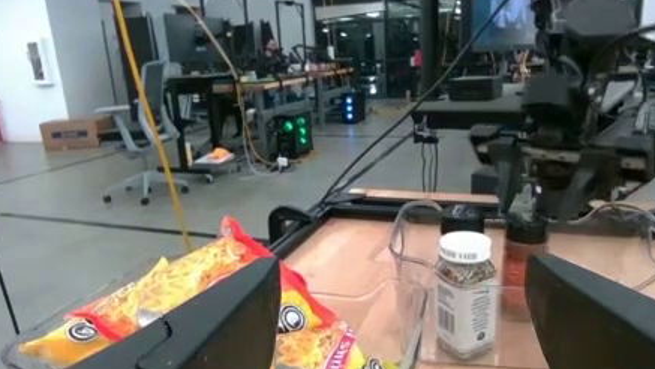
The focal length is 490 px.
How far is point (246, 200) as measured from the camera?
11.576 feet

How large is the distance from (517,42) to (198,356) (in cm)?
128.5

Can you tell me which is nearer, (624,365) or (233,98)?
(624,365)

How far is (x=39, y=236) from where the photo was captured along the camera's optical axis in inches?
125.62

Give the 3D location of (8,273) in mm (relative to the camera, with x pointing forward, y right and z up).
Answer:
(2665, -1699, -476)

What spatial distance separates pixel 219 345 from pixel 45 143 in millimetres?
6312

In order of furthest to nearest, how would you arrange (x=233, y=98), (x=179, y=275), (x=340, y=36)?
(x=340, y=36), (x=233, y=98), (x=179, y=275)

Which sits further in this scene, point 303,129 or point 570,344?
point 303,129

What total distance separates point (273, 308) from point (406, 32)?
5639 mm

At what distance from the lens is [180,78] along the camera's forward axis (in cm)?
390.6

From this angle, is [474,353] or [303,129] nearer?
[474,353]

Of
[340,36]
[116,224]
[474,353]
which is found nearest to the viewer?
[474,353]

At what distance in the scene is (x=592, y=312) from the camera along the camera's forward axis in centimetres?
7.8

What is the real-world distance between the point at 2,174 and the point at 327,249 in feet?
16.960

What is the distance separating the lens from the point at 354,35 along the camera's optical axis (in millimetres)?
5521

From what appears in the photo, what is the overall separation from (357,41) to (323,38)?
40.5 centimetres

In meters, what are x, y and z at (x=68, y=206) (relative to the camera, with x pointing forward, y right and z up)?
(3.744, -1.944, -0.163)

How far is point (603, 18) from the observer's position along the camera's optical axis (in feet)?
1.420

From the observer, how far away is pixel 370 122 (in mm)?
5579

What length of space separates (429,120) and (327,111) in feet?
15.034

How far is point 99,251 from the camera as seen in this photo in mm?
2870

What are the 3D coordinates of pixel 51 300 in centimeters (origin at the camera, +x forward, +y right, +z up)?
(234.4, -129.5, -54.7)

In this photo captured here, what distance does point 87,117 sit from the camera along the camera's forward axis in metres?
5.490
